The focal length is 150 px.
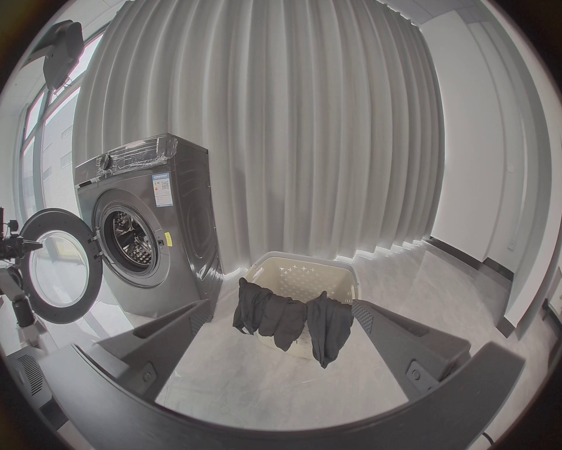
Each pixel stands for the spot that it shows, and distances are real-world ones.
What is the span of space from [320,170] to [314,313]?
0.813 meters

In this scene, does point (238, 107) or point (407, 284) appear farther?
point (407, 284)

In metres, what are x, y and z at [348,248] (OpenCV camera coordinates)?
(0.547, 0.194, 1.181)

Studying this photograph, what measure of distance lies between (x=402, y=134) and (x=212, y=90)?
1.419m

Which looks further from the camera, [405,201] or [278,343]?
[405,201]

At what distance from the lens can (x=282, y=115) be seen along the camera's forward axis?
762mm

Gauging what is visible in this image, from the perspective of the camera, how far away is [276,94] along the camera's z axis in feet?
2.398

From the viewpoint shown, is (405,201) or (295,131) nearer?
(295,131)

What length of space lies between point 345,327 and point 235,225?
2.828 ft

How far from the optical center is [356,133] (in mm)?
885

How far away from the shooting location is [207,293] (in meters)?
0.653

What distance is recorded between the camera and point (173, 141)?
0.394m

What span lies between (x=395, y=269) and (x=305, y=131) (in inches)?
48.79

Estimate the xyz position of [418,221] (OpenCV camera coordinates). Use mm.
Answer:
(1434, -37, 1258)

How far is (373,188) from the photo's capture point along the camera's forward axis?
1.071m

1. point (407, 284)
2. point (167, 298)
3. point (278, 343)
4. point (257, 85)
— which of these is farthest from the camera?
point (407, 284)

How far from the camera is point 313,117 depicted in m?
0.788

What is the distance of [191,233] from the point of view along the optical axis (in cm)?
56.0

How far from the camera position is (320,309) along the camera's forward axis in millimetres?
367

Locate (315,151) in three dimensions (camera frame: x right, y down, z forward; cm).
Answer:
(20.2, -44.3, 85.1)

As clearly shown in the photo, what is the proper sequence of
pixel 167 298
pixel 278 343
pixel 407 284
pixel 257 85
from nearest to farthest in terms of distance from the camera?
pixel 278 343
pixel 167 298
pixel 257 85
pixel 407 284

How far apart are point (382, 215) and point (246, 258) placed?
1122 mm

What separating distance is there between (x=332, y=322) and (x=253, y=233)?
73.8 cm
